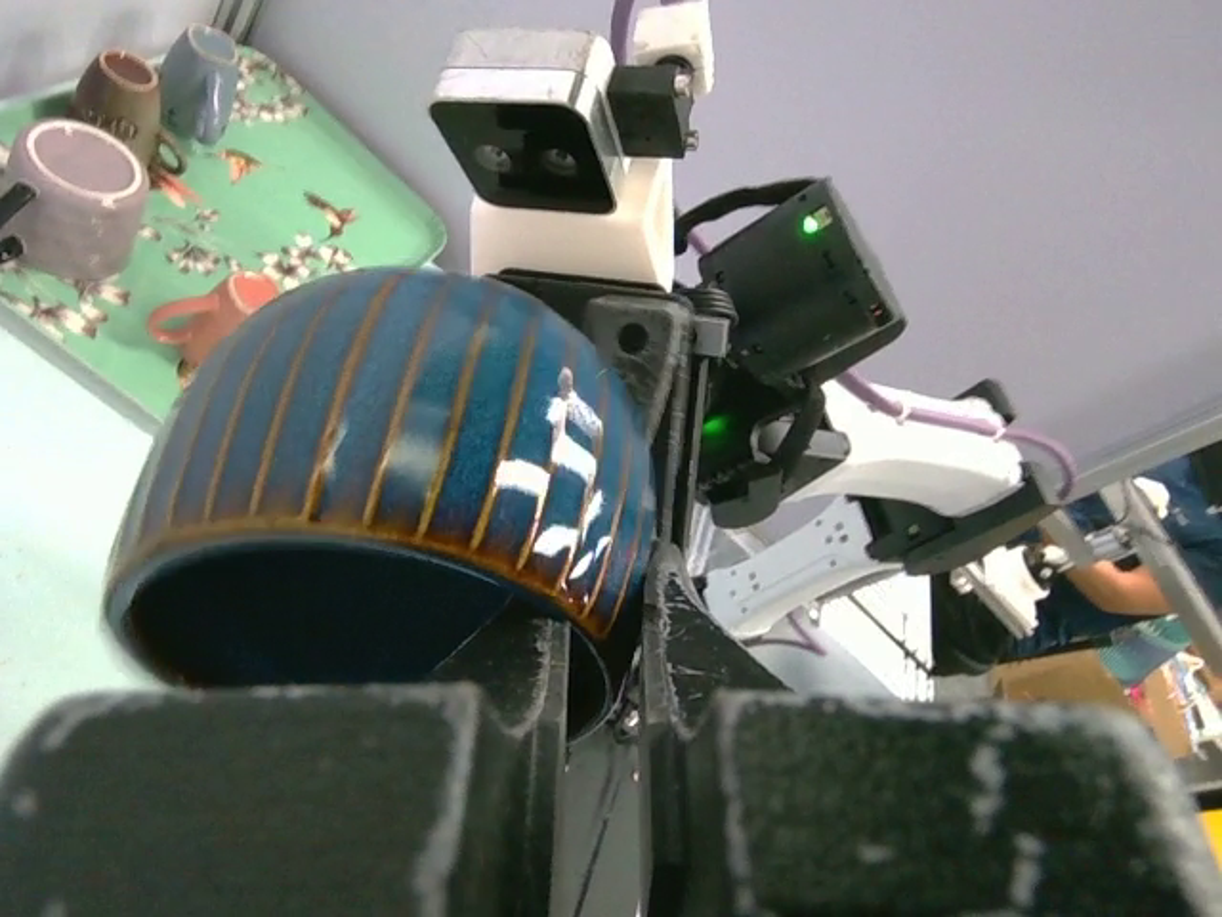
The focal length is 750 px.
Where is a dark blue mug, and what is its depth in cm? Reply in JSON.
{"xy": [405, 459], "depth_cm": 9.2}
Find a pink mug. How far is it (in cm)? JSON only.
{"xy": [214, 314], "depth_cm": 58.4}
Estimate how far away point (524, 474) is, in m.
0.10
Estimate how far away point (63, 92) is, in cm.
64.6
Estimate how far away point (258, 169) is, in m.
0.76
